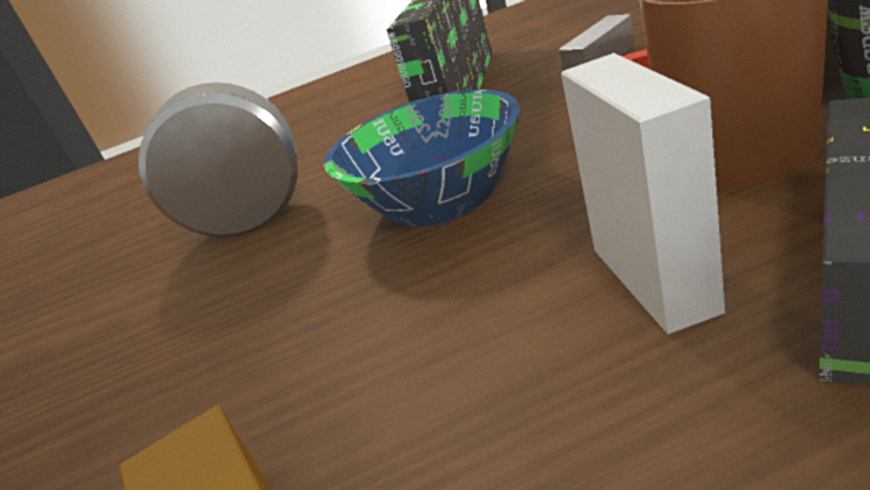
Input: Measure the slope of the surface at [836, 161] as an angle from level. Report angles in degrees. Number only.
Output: 1
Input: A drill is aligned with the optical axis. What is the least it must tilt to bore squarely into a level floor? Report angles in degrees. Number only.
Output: 60
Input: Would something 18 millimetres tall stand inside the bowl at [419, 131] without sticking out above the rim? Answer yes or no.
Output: yes
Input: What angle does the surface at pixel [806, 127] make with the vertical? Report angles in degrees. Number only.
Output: 2
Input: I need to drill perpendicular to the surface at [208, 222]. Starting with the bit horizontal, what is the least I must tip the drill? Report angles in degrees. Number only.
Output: 0
